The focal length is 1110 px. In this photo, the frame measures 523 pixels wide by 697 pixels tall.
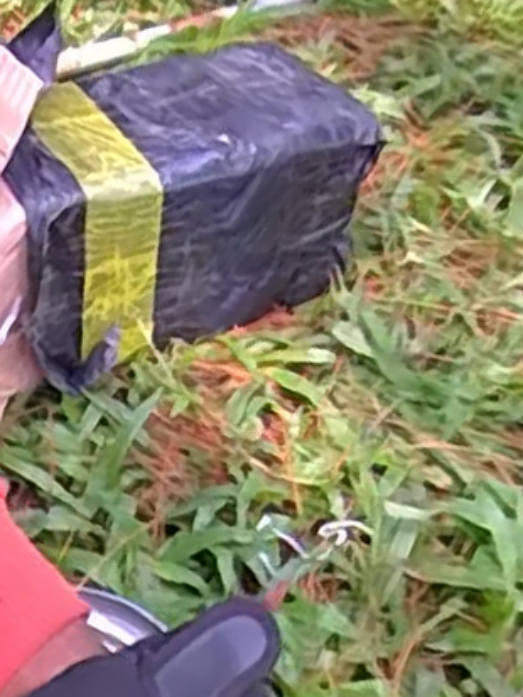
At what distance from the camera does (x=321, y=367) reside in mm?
721

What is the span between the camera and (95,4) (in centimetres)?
103.6

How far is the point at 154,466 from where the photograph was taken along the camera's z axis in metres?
0.655

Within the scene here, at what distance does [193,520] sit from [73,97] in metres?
0.273

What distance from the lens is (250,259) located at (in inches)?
28.62

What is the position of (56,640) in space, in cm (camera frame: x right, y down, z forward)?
(-5.7, 8.1, 30.4)

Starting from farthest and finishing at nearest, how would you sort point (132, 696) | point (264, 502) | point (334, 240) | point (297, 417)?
point (334, 240) → point (297, 417) → point (264, 502) → point (132, 696)

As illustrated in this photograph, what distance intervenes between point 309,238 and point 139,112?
0.470 ft

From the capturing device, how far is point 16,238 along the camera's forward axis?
606 millimetres

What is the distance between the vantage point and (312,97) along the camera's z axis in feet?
2.375

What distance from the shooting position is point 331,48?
3.271ft

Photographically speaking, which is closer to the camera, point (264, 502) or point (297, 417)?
point (264, 502)

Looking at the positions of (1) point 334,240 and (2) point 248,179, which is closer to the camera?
(2) point 248,179

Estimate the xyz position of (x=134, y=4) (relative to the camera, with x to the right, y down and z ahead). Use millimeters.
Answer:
(-120, -326, 1037)

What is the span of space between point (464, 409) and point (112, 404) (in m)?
0.221

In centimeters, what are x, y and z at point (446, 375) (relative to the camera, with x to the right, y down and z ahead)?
(11.6, 1.7, 73.1)

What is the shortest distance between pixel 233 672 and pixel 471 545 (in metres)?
0.348

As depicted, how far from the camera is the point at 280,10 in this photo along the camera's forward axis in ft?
3.381

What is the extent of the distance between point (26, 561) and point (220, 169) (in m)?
0.382

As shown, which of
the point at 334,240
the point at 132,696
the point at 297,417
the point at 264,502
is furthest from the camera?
the point at 334,240

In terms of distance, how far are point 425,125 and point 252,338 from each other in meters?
0.311

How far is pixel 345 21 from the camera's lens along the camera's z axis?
3.373 feet

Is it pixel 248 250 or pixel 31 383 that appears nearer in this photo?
pixel 31 383
